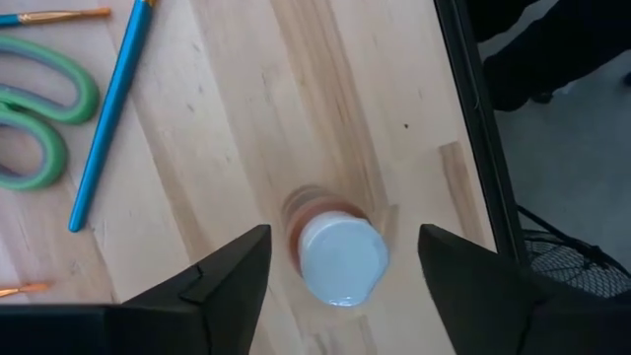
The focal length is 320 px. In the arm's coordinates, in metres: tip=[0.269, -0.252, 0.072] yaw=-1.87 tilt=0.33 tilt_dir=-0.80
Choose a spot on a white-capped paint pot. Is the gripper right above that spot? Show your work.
White-capped paint pot: at (339, 265)
Where the gripper would land: (347, 236)
Offset right in the image ~ -0.006 m
Offset up in the image ~ -0.006 m
Image right, in the arm's axes = (cos(yaw), sin(yaw)) = (cos(-1.87), sin(-1.87)) = (-0.295, -0.956)
Image up, in the arm's axes = (-sin(yaw), cos(yaw)) = (0.956, -0.295)
Move = offset right * image right + offset up * image up = -0.006 * (-0.295, -0.956) + (-0.006) * (0.956, -0.295) = (-0.004, 0.008) m
New position = tip + move = (0.269, -0.252) + (-0.004, 0.008) = (0.265, -0.244) m
Length of the move = sqrt((-0.004)**2 + 0.008**2) = 0.009 m
Lined up (within 0.02 m)? 0.009 < 0.02, so yes
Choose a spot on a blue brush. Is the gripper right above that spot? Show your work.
Blue brush: at (111, 108)
Where the gripper would land: (347, 236)
Offset right in the image ~ -0.109 m
Offset up in the image ~ 0.053 m
Image right, in the arm's axes = (cos(yaw), sin(yaw)) = (cos(-1.87), sin(-1.87)) = (-0.295, -0.956)
Image up, in the arm's axes = (-sin(yaw), cos(yaw)) = (0.956, -0.295)
Move = offset right * image right + offset up * image up = -0.109 * (-0.295, -0.956) + 0.053 * (0.956, -0.295) = (0.083, 0.089) m
New position = tip + move = (0.269, -0.252) + (0.083, 0.089) = (0.352, -0.163) m
Length of the move = sqrt(0.083**2 + 0.089**2) = 0.122 m
Lined up (within 0.02 m)? 0.122 >= 0.02, so no
